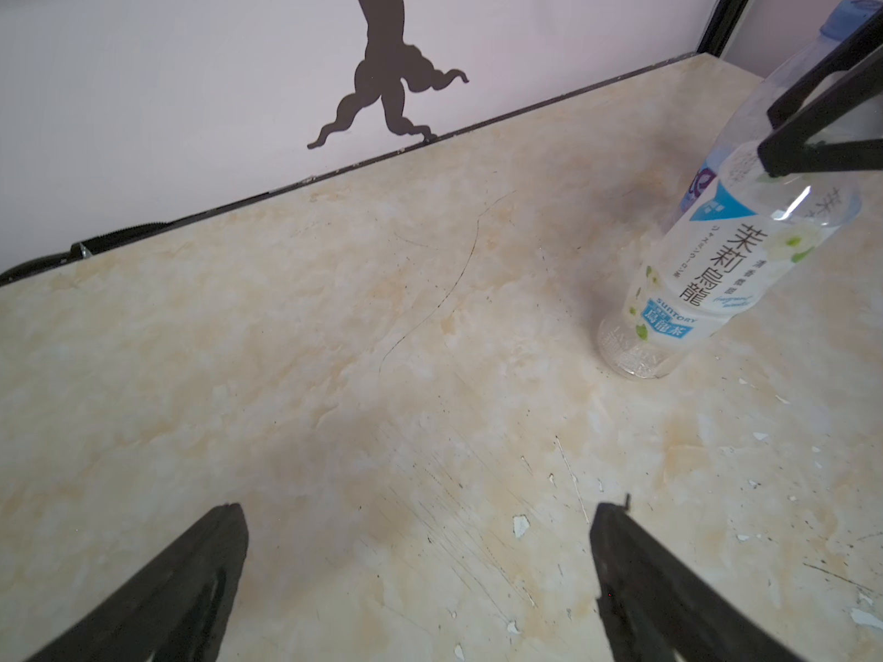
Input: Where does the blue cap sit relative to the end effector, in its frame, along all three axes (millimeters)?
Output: 288mm to the right, 138mm up, 244mm forward
